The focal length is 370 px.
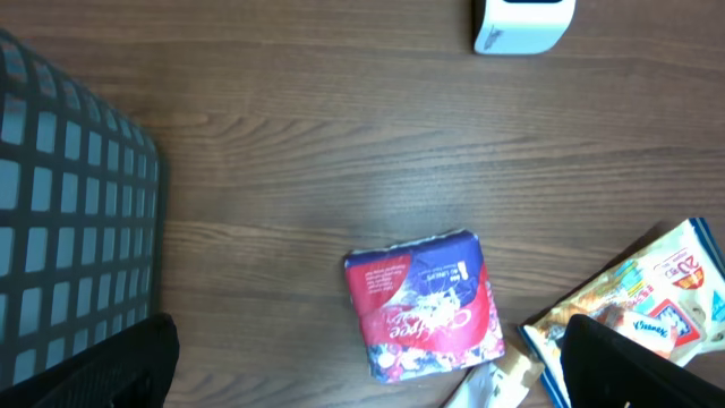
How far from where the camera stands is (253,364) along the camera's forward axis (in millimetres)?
400

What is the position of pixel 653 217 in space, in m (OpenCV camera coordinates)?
(0.327, 0.014, 0.411)

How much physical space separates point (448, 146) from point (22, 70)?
14.11 inches

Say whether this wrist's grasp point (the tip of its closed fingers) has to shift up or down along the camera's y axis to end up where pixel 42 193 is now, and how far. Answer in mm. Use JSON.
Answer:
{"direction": "up", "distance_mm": 41}

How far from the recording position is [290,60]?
427 mm

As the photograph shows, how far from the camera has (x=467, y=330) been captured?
34.7cm

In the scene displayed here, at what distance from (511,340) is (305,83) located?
0.370m

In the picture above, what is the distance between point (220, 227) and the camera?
16.19 inches

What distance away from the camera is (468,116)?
0.421m

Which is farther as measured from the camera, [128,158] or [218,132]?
[218,132]

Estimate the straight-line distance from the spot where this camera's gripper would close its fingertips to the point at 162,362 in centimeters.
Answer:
4.9

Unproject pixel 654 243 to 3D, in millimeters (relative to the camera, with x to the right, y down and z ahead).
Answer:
(303, 40, 380)

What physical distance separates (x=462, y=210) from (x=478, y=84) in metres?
0.147

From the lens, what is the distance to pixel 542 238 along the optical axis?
410mm

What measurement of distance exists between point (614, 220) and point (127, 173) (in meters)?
0.499

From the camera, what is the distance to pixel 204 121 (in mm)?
421

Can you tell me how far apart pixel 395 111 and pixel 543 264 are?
9.37 inches

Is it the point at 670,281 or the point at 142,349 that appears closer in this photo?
the point at 142,349

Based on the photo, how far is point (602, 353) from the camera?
74mm

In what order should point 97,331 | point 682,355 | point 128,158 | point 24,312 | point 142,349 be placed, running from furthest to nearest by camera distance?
point 682,355, point 128,158, point 97,331, point 24,312, point 142,349

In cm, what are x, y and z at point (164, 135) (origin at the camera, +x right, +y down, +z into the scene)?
(-22.9, -8.0, 42.0)

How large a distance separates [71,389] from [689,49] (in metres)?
0.603

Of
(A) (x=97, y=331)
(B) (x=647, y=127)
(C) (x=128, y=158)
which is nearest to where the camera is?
(A) (x=97, y=331)

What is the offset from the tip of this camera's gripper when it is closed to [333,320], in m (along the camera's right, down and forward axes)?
(-0.032, 0.093, 0.308)

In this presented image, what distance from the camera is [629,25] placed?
1.407 feet

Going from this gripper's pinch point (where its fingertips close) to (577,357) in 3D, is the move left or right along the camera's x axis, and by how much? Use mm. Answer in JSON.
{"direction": "right", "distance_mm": 49}

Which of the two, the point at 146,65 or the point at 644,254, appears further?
the point at 146,65
